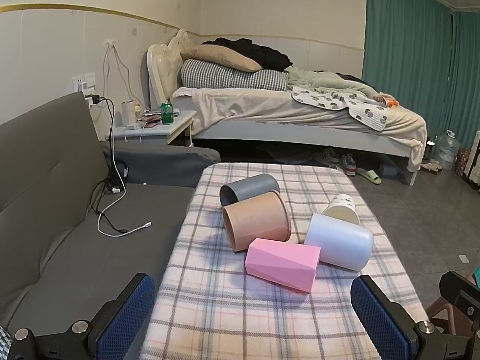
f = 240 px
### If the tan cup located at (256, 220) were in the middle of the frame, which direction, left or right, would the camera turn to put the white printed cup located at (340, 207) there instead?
right

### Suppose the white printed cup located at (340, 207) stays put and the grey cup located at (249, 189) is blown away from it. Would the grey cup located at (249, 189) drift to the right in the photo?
no

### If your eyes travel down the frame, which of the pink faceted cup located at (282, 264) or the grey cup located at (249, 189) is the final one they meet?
the pink faceted cup

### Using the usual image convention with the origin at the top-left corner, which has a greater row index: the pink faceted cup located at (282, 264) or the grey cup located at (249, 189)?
the pink faceted cup

